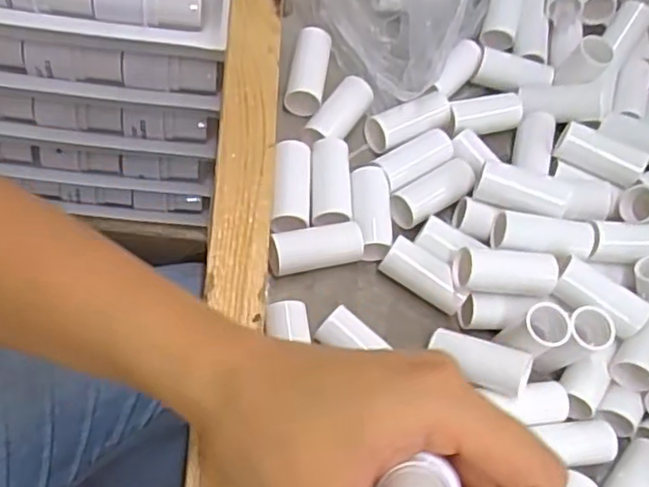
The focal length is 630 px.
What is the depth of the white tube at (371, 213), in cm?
33.3
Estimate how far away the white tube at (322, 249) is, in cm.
32.2
